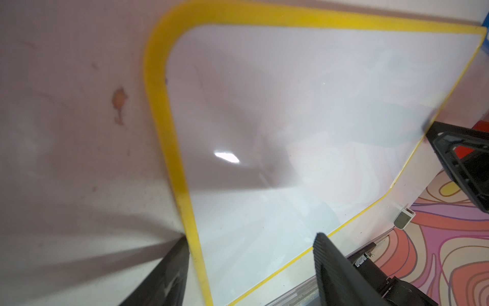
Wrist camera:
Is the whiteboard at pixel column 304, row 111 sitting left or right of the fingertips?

Right.

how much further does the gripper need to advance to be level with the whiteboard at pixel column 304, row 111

19 mm.

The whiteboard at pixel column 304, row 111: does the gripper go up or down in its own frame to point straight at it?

Up.

